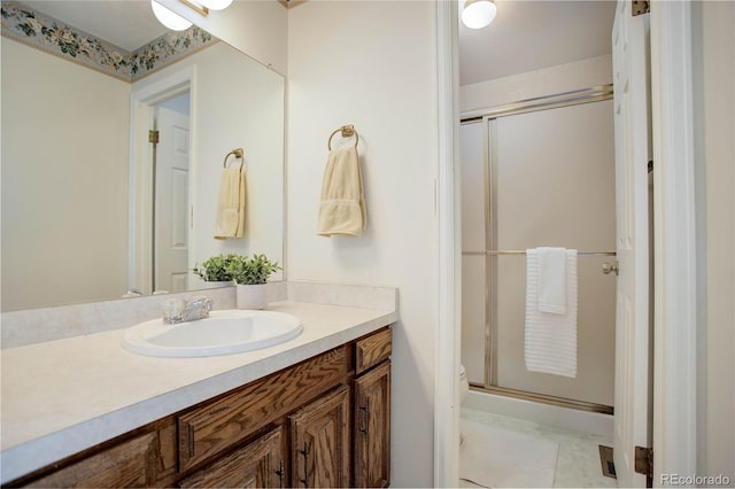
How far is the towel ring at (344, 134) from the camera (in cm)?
147.9
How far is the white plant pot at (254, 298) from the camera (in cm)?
132.2
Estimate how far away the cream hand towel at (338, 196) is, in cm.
141.8
